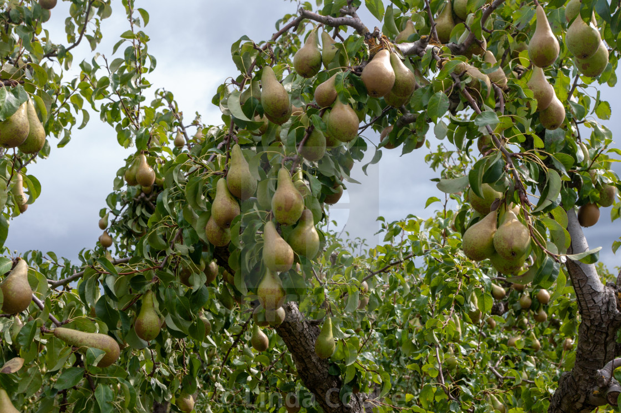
Tell me which of the point at (604,335) and the point at (538,98) sits nearer to the lens.
the point at (538,98)
how far is the point at (193,312) from the point at (604,335) in real life
Give it in feet. Round it.
about 3 feet
Work out how far the pear at (91,342) is from the camera's viewpoint. Give it in feet. Round it.
about 4 feet
Tell me the distance from the viewpoint to the point at (286,190). Give it in feet. Round it.
about 3 feet
distance from camera to the point at (193,312)? Give it in feet. Round it.
about 4 feet
